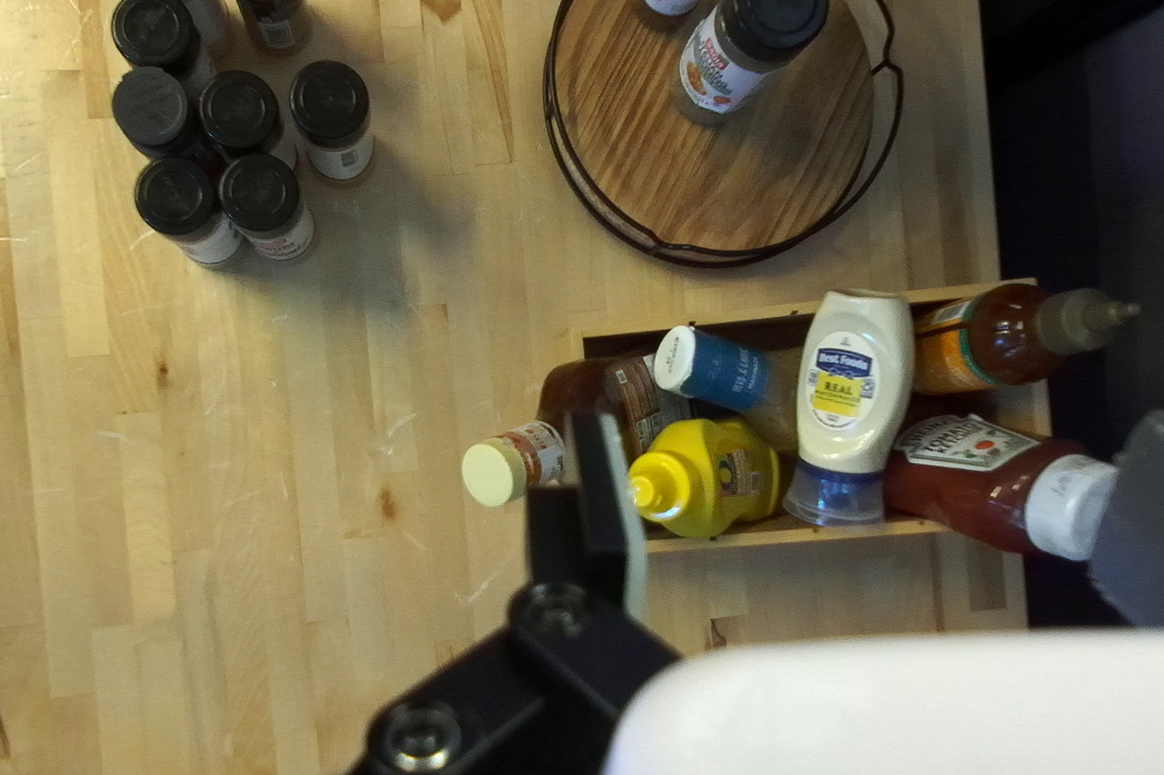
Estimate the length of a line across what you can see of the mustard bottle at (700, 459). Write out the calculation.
Real size ≈ 7.1 cm
Edges: (690, 419), (719, 534)
Apparent size = √((719 − 690)² + (534 − 419)²) = 119 px
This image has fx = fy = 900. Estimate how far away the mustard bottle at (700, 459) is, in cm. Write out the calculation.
Distance from the camera = focal length × real size ÷ apparent size = 900 × 7.1 ÷ 119 = 53.7 cm
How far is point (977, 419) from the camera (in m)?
0.537
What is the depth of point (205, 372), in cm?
60.6
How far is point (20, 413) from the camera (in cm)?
59.3
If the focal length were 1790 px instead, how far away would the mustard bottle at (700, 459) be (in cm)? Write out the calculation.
Distance from the camera = focal length × real size ÷ apparent size = 1790 × 7.1 ÷ 119 = 106.8 cm
